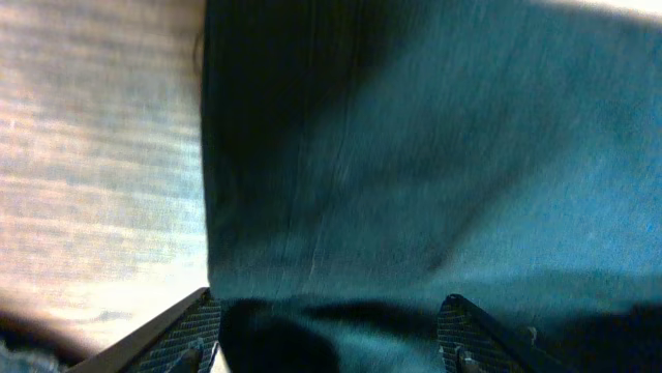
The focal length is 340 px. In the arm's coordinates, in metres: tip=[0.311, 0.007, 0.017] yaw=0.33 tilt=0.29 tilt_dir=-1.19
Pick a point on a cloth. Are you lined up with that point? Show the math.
Cloth: pixel (432, 146)
Where the gripper would land: (328, 237)
Error right in the image ≈ 0.028 m
Error up in the image ≈ 0.036 m
Image right, in the arm's axes = (cos(yaw), sin(yaw)) = (cos(0.33), sin(0.33)) = (0.946, 0.324)
Image up, in the arm's axes = (-sin(yaw), cos(yaw)) = (-0.324, 0.946)
Move = error right × image right + error up × image up = 0.028 × (0.946, 0.324) + 0.036 × (-0.324, 0.946) = (0.015, 0.043) m
Goal = tip + move = (0.311, 0.007) + (0.015, 0.043) = (0.326, 0.050) m
Distance to move = √(0.015² + 0.043²) = 0.046 m
Lined up (within 0.02 m)? 0.046 ≥ 0.02, so no
